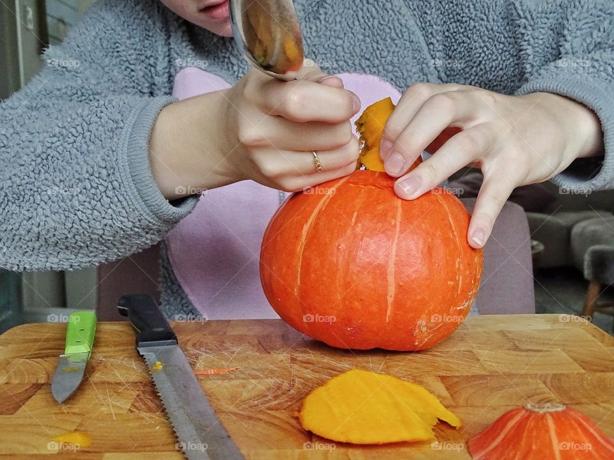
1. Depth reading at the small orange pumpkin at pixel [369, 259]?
639 millimetres.
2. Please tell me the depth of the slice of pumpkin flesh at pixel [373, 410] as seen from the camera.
578 millimetres.
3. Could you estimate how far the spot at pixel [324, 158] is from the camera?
649 millimetres.
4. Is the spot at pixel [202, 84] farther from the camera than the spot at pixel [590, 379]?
Yep.
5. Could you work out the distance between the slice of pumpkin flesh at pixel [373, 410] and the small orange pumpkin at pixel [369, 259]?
116 millimetres.
